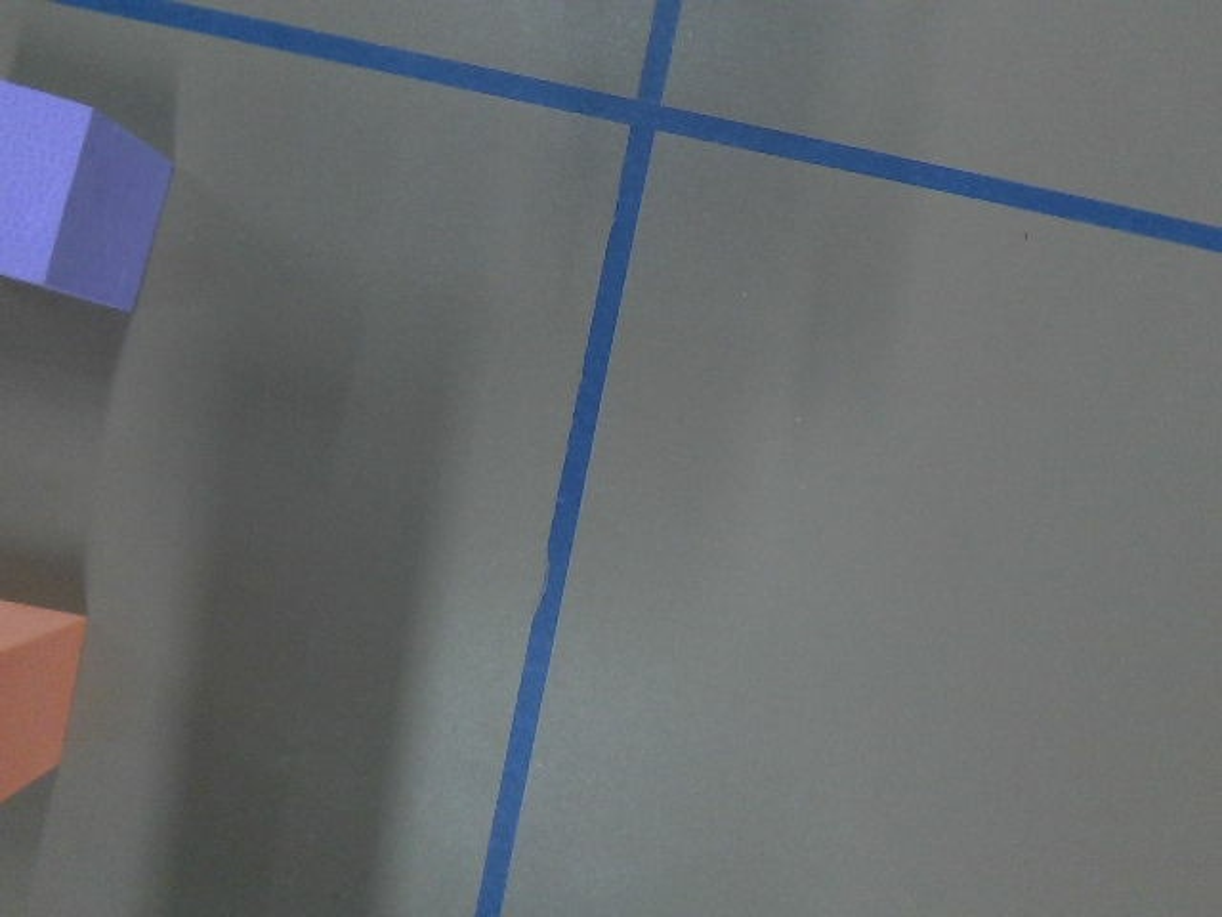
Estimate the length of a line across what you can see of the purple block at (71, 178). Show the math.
True size ≈ 6.0 cm
Opposite edges: (41, 285), (92, 109)
Apparent size = √((92 − 41)² + (285 − 109)²) = 183 px
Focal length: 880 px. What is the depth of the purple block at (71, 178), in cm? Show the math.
Depth = focal length × true size / apparent size = 880 × 6.0 / 183 = 28.9 cm
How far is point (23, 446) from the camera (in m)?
0.345
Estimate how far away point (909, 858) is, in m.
0.369
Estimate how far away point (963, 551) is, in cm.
36.7
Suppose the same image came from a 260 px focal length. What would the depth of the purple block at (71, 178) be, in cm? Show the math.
Depth = focal length × true size / apparent size = 260 × 6.0 / 183 = 8.5 cm
